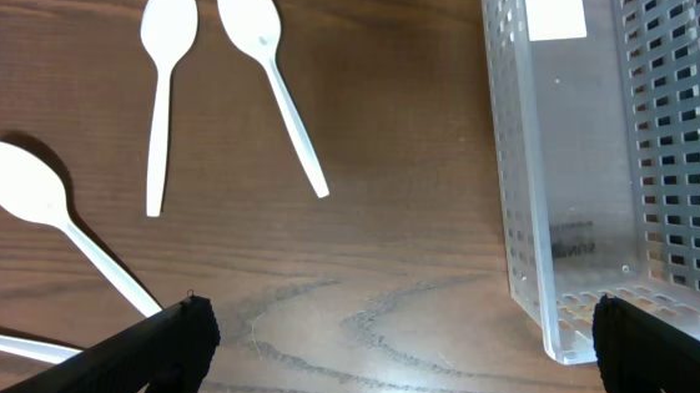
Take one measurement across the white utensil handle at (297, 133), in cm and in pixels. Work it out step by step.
Real size ~ 10.7 cm
Edge pixels: (265, 58), (324, 196)
Size in the image = sqrt((324 - 265)**2 + (196 - 58)**2) = 150 px
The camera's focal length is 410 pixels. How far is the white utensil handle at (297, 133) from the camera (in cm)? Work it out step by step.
Depth = focal length * real size / size in the image = 410 * 10.7 / 150 = 29.2 cm
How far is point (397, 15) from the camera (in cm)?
30.1
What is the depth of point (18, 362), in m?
0.269
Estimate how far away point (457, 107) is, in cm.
30.2
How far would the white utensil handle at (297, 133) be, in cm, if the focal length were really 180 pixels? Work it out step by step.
Depth = focal length * real size / size in the image = 180 * 10.7 / 150 = 12.8 cm
